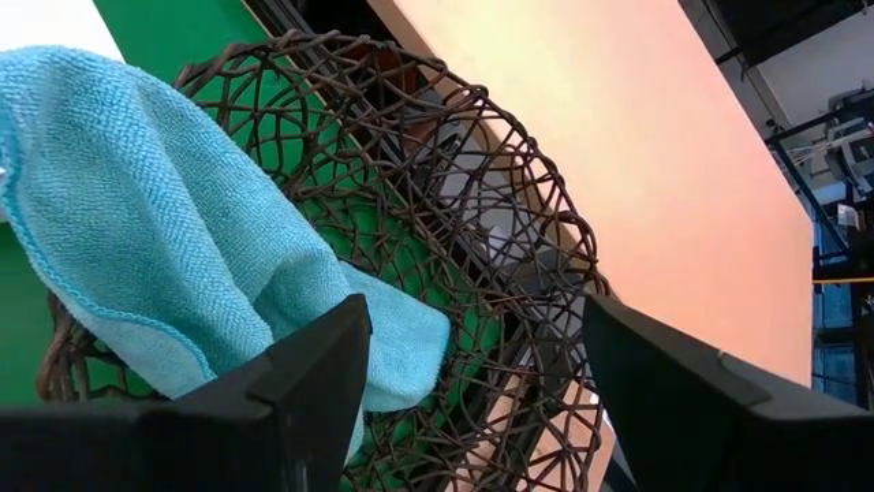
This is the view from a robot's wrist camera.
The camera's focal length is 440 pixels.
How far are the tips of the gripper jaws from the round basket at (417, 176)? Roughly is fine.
262 mm.
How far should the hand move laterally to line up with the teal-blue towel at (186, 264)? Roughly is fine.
Left: 98 mm.
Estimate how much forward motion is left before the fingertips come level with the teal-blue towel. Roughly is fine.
45 mm.
